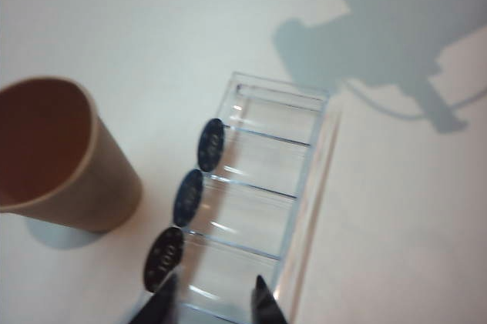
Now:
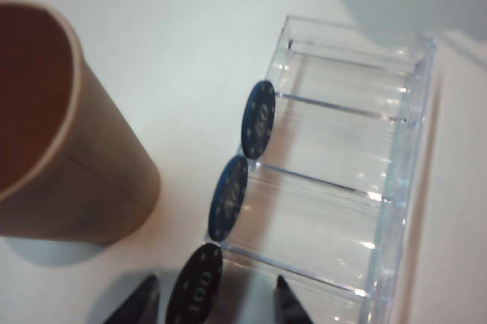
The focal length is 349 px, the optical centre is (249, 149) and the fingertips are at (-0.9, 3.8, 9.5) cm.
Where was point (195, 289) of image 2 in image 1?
[163, 256]
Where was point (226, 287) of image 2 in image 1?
[186, 258]
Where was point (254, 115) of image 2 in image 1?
[206, 142]
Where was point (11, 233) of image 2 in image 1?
[44, 219]
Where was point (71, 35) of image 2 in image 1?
[90, 100]
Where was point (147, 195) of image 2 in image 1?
[132, 196]
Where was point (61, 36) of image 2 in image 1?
[82, 99]
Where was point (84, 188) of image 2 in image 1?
[94, 191]
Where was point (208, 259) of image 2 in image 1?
[172, 237]
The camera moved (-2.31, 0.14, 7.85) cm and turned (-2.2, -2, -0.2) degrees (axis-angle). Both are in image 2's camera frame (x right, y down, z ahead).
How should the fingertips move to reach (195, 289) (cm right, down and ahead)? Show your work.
Same point in image 1: (163, 256)
Lens distortion: small
Corrected for the turn = (163, 256) rotated by (2.2, 2, 0.2) degrees = (176, 240)
Shift in y = 240 − 289 = -49 px
Pixels from centre = 240 − 149 = 91 px
Depth = (focal length × move down − pixels from centre × move ahead) / shift = (349 × 0.14 − 91 × 7.85) / (-49) = (48.86 − 714.35) / (-49) = -665.49 / (-49) = 13.6 cm
Right of the camera = (x − centre x) × depth / focal length = (195 − 249) × 13.6 / 349 = -2.1 cm
Down from the camera = (y − centre y) × depth / focal length = (289 − 149) × 13.6 / 349 = 5.5 cm
Offset = (right, down, depth) − fingertips = (-2.1, 5.5, 13.6) − (-0.9, 3.8, 9.5) = (-1.2, 1.7, 4.1) cm
Between the fingers? no
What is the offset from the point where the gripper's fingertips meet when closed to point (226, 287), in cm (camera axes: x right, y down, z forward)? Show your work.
Same point in image 1: (186, 258)
Lens distortion: small
Corrected for the turn = (186, 258) rotated by (2.2, 2, 0.2) degrees = (199, 243)
Shift in y = 243 − 287 = -44 px
Pixels from centre = 243 − 149 = 94 px
Depth = (focal length × move down − pixels from centre × move ahead) / shift = (349 × 0.14 − 94 × 7.85) / (-44) = (48.86 − 737.9) / (-44) = -689.04 / (-44) = 15.7 cm
Right of the camera = (x − centre x) × depth / focal length = (226 − 249) × 15.7 / 349 = -1.0 cm
Down from the camera = (y − centre y) × depth / focal length = (287 − 149) × 15.7 / 349 = 6.2 cm
Offset = (right, down, depth) − fingertips = (-1.0, 6.2, 15.7) − (-0.9, 3.8, 9.5) = (-0.1, 2.4, 6.2) cm
Between the fingers? no
